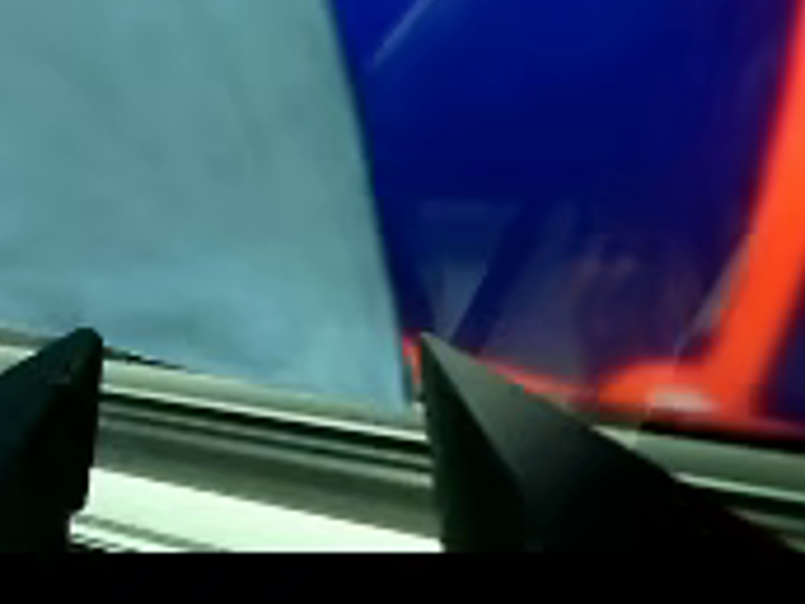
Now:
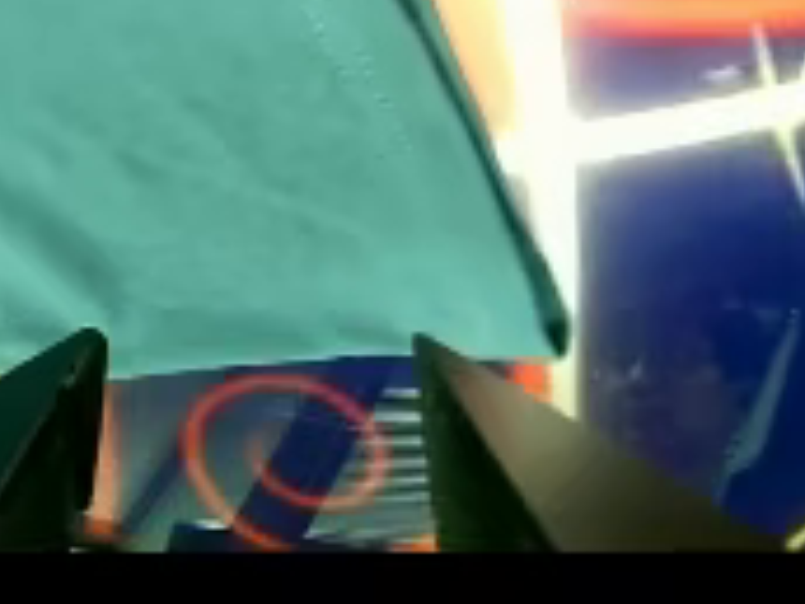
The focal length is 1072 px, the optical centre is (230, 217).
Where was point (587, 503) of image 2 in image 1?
on the gripper
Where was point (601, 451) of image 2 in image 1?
on the gripper
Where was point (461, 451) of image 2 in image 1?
on the gripper
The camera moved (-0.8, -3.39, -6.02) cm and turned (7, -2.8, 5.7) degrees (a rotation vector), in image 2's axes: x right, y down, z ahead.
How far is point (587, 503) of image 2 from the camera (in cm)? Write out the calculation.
Match in image 1: it moves with the camera, so can't triangulate
Depth ≈ 11.0 cm
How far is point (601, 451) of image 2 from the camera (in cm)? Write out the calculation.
Match in image 1: it moves with the camera, so can't triangulate
Depth ≈ 12.2 cm
